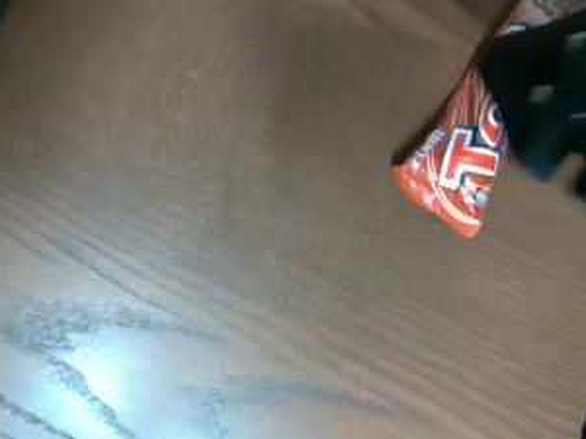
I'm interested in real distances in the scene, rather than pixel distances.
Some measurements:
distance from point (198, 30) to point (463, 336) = 9 inches
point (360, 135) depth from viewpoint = 13 inches
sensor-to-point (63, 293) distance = 13 inches
